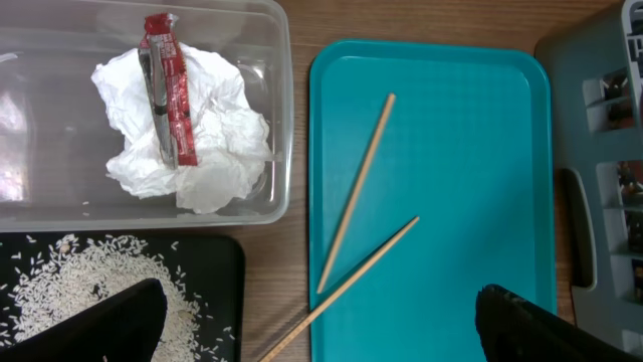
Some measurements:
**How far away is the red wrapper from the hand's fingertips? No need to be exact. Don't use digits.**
Two hundred fifty-four millimetres

